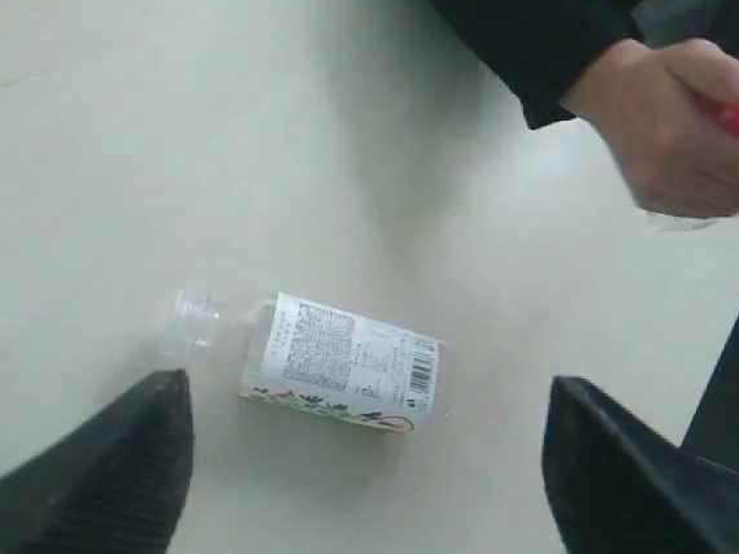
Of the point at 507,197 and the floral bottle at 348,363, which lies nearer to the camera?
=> The floral bottle at 348,363
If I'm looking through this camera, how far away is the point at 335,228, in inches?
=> Around 18.6 in
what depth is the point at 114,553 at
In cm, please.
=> Around 8.9 cm
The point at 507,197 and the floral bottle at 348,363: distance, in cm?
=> Around 23.8 cm
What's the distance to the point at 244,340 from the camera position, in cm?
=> Around 42.3 cm
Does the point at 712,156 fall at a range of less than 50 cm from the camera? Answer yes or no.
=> Yes
